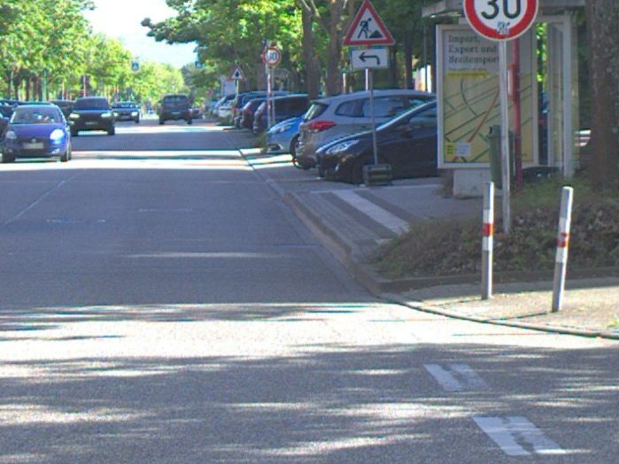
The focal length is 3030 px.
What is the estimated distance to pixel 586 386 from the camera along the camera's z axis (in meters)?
15.7

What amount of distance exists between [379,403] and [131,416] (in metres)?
1.34

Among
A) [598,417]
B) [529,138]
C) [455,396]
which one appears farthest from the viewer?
[529,138]

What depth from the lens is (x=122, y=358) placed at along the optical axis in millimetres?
17641

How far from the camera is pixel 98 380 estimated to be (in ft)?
53.2

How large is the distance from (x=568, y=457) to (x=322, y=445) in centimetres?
110

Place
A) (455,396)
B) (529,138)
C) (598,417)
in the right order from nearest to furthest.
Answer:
(598,417)
(455,396)
(529,138)

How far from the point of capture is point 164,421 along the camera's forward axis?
14.1 m

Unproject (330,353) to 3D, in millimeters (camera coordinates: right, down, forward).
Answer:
(123, 710, 17818)

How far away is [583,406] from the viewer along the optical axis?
573 inches

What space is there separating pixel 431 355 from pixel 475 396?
2558mm

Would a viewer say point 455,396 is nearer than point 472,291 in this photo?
Yes

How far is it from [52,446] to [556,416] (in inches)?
98.2

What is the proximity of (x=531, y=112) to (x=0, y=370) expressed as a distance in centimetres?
2323

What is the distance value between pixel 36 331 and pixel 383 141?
29.0m

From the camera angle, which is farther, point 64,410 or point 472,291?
point 472,291

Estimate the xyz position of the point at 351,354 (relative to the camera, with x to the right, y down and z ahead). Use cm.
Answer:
(24, 71, 1780)

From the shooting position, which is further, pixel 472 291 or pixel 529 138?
pixel 529 138

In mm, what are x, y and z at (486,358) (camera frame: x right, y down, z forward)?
(1018, 719, 17524)

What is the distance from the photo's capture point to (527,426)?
13622 millimetres

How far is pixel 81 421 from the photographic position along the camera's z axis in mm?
14138

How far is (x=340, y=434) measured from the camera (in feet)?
43.8

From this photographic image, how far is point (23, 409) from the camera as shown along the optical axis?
14604mm
